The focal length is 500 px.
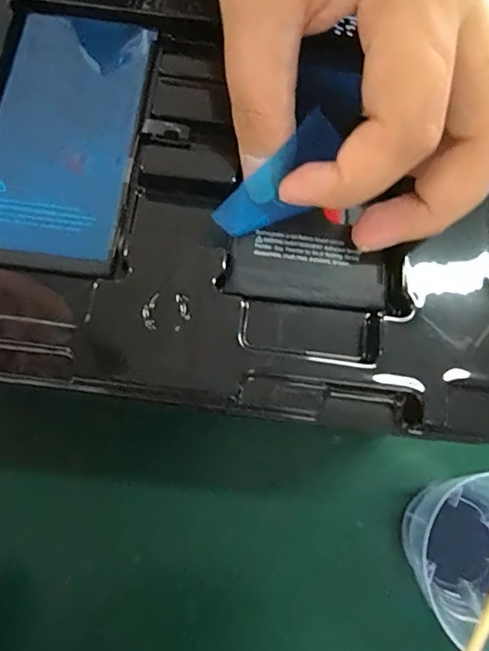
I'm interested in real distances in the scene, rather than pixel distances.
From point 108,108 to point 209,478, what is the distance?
0.17 meters

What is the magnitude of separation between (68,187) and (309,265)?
3.27 inches

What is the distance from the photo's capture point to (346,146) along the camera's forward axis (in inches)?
5.07

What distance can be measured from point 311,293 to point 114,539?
0.494 feet

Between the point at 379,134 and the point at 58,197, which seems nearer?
the point at 379,134

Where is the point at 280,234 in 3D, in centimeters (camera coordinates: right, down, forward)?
(1.2, -3.1, 16.0)

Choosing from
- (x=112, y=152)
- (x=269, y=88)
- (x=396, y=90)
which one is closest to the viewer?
(x=396, y=90)

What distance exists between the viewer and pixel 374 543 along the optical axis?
0.25 m

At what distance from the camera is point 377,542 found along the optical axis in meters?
0.25

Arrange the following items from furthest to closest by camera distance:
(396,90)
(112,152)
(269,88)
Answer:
(112,152) → (269,88) → (396,90)

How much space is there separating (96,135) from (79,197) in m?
0.02

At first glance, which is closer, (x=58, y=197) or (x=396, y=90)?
(x=396, y=90)

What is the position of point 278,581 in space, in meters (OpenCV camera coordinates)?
(0.015, 0.113, 0.248)

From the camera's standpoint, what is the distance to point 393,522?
0.25 m

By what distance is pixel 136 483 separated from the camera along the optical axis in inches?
9.45

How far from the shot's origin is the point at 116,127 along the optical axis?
6.39 inches

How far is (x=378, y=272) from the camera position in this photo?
0.16m

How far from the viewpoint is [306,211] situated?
0.534 ft

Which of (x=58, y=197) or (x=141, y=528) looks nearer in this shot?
(x=58, y=197)

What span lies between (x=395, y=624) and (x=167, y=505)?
112 millimetres

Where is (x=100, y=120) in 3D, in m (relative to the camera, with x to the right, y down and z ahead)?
(-0.050, -0.071, 0.162)

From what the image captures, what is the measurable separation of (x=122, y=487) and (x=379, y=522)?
0.12 metres

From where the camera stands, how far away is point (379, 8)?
0.369 feet
